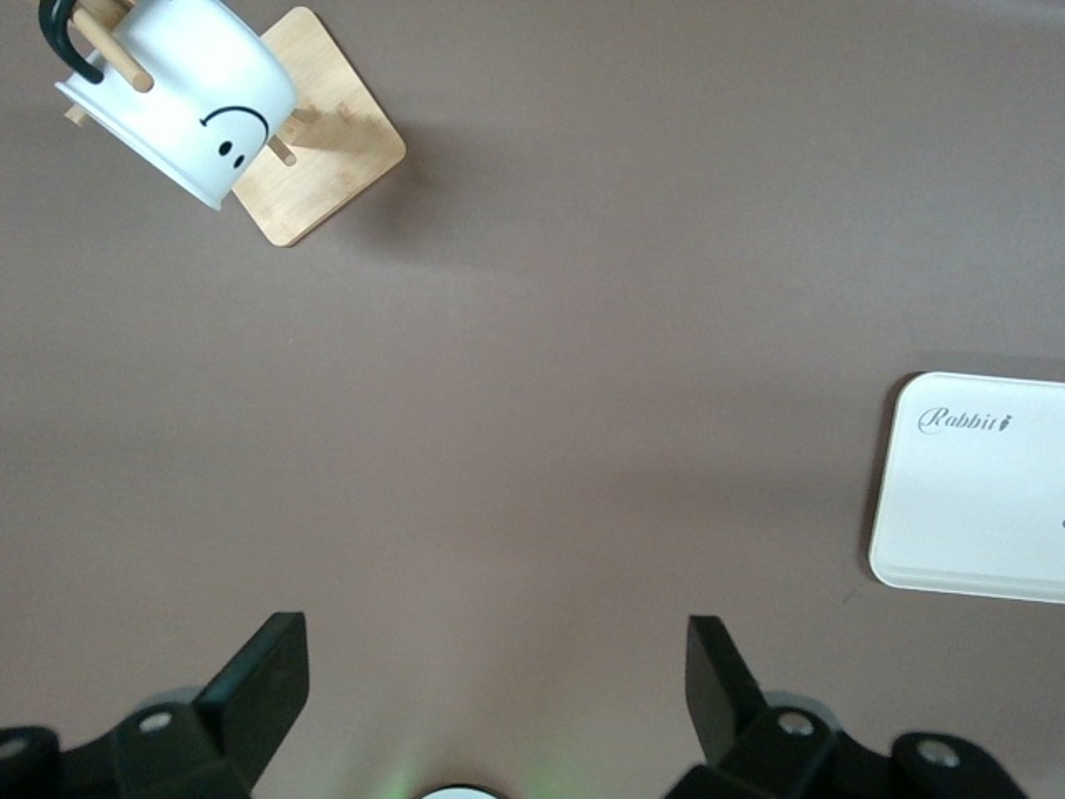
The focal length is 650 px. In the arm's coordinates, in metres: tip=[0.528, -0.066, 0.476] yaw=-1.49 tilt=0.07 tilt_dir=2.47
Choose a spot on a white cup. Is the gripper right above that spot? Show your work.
White cup: at (220, 99)
Spot straight below the gripper: (550, 402)
Offset right in the image ≈ -0.164 m
Offset up in the image ≈ 0.204 m
Image right, in the arm's axes = (cos(yaw), sin(yaw)) = (cos(-1.49), sin(-1.49)) = (0.081, -0.997)
Image up, in the arm's axes = (-sin(yaw), cos(yaw)) = (0.997, 0.081)
Move = offset right · image right + offset up · image up = -0.164 · (0.081, -0.997) + 0.204 · (0.997, 0.081) = (0.190, 0.180) m
New position = tip + move = (0.528, -0.066) + (0.190, 0.180) = (0.718, 0.114) m
Length of the move = √(0.190² + 0.180²) = 0.262 m
Lined up (within 0.02 m)? 0.262 ≥ 0.02, so no
